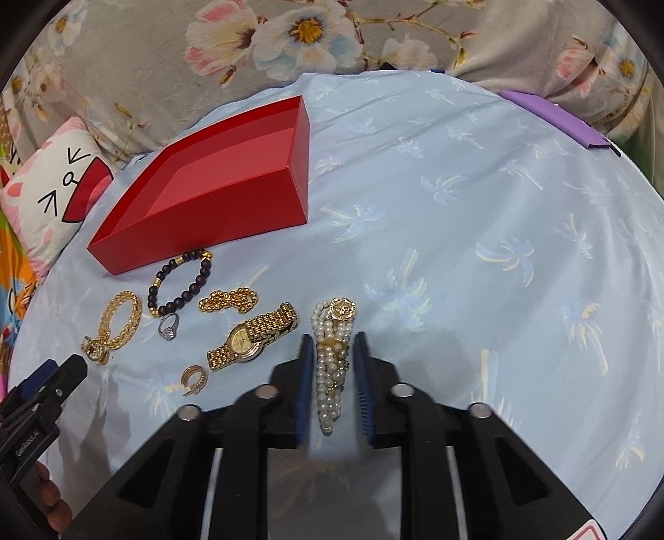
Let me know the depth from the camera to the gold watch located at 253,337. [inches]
Approximately 5.1 in

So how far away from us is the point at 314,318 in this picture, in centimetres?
Approximately 13.1 cm

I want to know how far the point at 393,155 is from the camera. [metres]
Approximately 0.230 m

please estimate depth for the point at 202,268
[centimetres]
Approximately 17.8 cm

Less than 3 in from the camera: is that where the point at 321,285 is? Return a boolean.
False

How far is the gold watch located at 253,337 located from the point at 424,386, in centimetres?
Approximately 9.0 cm

